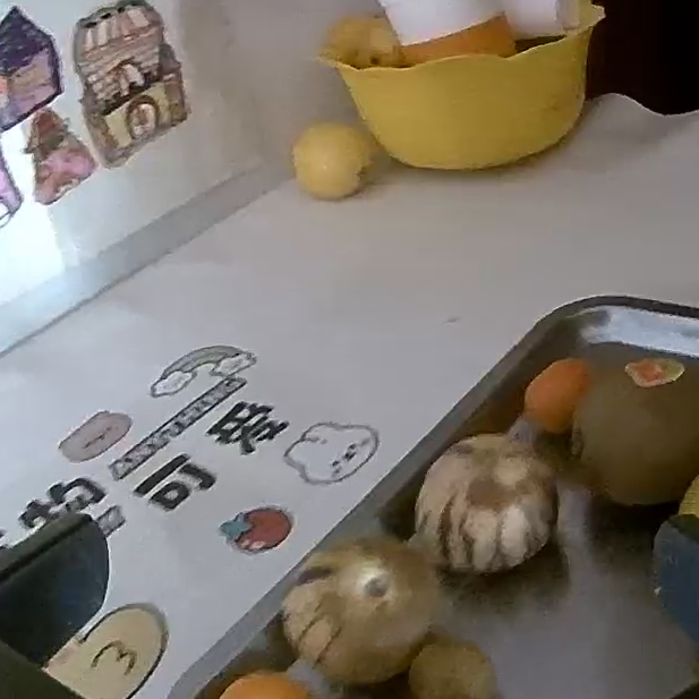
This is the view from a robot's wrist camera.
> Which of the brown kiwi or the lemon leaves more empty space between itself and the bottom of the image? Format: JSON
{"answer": "the lemon"}
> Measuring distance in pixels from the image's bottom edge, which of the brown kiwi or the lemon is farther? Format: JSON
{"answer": "the lemon"}
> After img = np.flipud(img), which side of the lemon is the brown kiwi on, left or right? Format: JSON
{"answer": "right"}
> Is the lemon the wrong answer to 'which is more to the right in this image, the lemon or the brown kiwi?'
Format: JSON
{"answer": "yes"}
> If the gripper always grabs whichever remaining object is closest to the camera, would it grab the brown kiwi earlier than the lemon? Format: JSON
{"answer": "yes"}
